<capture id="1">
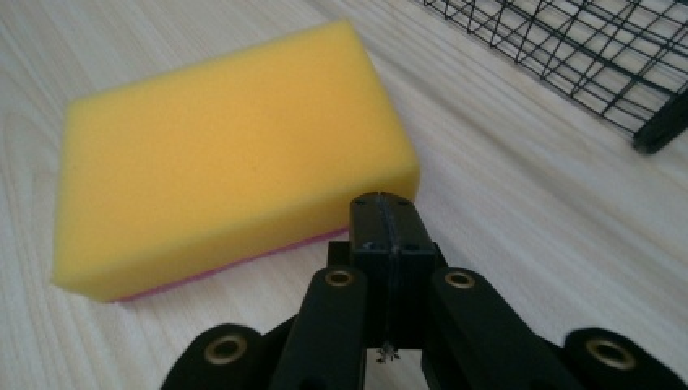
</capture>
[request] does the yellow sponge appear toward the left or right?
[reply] left
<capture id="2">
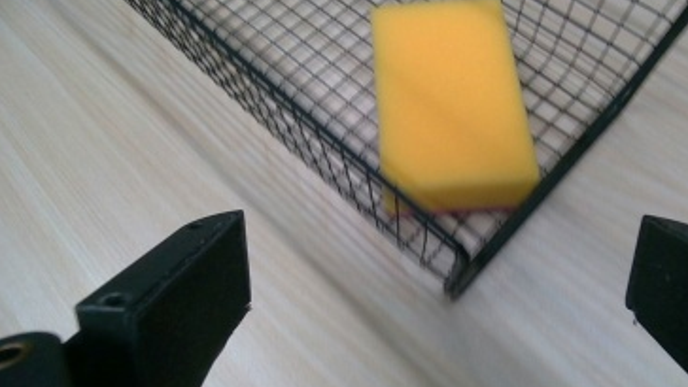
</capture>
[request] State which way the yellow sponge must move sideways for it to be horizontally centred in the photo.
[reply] left
